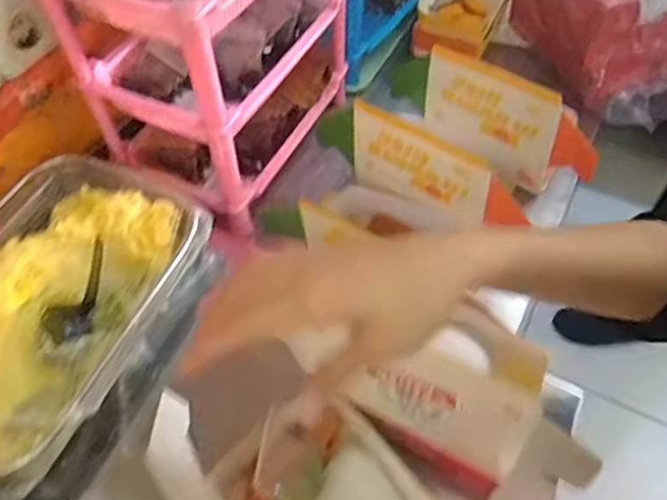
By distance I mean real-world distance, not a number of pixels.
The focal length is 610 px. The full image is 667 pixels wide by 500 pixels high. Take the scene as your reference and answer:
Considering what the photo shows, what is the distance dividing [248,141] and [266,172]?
0.08m

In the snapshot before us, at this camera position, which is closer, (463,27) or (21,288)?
(21,288)

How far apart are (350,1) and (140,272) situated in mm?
448

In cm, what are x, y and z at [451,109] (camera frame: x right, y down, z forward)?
(15.5, -18.5, 76.8)

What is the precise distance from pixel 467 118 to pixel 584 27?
0.23 metres

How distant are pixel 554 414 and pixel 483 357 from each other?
0.297ft

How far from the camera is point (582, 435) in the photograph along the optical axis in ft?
2.27

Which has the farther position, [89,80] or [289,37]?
[289,37]

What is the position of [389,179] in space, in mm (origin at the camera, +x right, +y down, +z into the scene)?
(69, -87, 726)

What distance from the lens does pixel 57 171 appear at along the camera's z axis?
25.76 inches

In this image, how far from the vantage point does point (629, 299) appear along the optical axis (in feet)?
1.21

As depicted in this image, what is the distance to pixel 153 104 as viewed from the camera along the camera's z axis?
2.100ft

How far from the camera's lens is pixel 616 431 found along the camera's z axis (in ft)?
2.24

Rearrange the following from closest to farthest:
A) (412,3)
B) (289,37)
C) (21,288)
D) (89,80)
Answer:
1. (21,288)
2. (89,80)
3. (289,37)
4. (412,3)

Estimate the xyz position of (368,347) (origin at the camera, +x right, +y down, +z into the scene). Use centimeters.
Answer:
(1.8, 4.6, 30.5)

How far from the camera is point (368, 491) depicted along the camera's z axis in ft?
1.73

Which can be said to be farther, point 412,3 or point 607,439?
point 412,3

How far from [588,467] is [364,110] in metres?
0.41

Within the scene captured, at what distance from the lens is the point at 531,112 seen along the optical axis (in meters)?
0.67

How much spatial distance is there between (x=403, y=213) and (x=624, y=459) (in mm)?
361

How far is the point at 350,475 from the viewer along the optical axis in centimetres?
53.1

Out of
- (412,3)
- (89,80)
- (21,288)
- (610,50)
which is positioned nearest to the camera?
(21,288)

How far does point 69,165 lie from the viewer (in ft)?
2.15
